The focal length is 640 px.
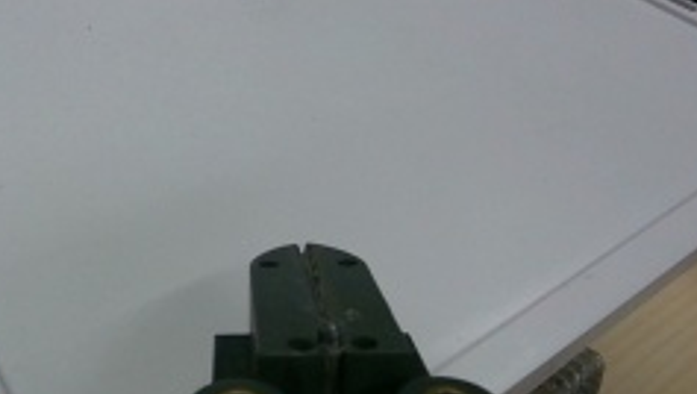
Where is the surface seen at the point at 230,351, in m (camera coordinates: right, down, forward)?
(-0.016, 0.021, 0.083)

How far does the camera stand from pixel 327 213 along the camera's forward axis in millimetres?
135

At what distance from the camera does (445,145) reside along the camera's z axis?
0.160 meters

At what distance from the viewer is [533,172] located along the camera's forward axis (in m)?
0.154

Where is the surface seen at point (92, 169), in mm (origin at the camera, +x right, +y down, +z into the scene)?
(-56, -6, 135)

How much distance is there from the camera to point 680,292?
38.6 cm

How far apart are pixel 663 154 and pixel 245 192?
0.102m

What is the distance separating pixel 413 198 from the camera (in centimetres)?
14.1

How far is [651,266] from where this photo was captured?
0.127 meters

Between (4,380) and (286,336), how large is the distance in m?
0.047

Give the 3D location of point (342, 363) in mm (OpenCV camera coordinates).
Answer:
(-1, 20, 74)

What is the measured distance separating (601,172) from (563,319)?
5.8 cm

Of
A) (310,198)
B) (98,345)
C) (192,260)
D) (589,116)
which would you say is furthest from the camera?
(589,116)

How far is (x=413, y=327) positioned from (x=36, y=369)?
0.203ft

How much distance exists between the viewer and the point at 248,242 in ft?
0.407

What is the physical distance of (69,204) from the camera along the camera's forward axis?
124 millimetres

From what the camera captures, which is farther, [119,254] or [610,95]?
[610,95]

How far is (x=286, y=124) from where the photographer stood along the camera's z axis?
160mm

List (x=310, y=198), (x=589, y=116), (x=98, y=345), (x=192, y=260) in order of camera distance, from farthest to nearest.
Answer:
(x=589, y=116), (x=310, y=198), (x=192, y=260), (x=98, y=345)

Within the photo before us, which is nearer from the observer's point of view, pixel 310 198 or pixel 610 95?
pixel 310 198

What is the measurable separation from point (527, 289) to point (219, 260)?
0.057 m

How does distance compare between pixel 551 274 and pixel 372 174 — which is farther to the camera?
pixel 372 174

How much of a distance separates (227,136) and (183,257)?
44 millimetres
